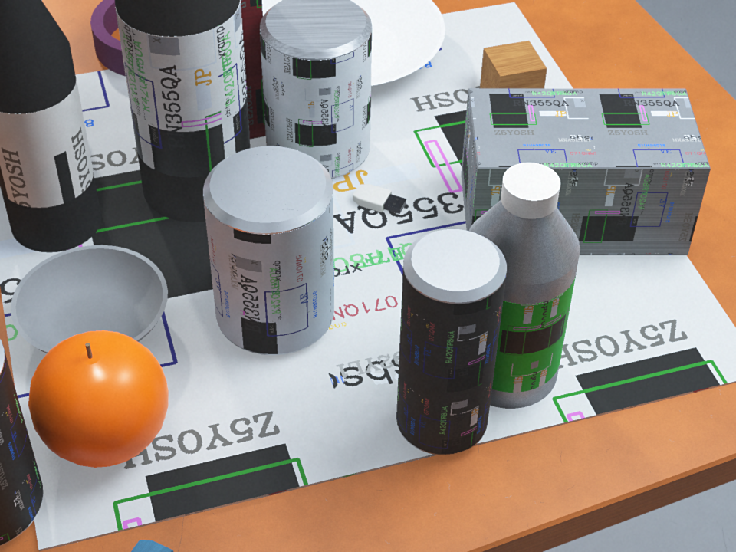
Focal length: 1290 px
Hey, which is nearer the camera, the surface at (399, 91) or the box at (598, 159)?
=> Between the surface at (399, 91) and the box at (598, 159), the lens is nearest to the box at (598, 159).
What is the distance between the camera and the can at (271, 248)?
=> In this image, the depth of the can at (271, 248) is roughly 71.8cm.
How far does the box at (598, 159) sit from the bowl at (89, 296)?
=> The distance of the bowl at (89, 296) from the box at (598, 159) is about 33.1cm.
From where this photo was taken, how far away is the bowl at (89, 296)?
=> The distance from the camera to the bowl at (89, 296) is 81.5cm.
Estimate how far from the lens the surface at (55, 286) is.
=> Measured from the camera, the surface at (55, 286) is 81.2cm away.
What's the depth of the surface at (636, 348) in this frame?
=> From where the picture was taken, the surface at (636, 348) is about 79.5cm away.
please estimate depth for the surface at (115, 192)
=> The photo places the surface at (115, 192) at a depth of 89.0cm.
Estimate the real-world distance between the surface at (399, 91) and the can at (271, 248).
=> The surface at (399, 91) and the can at (271, 248) are 29.5cm apart.
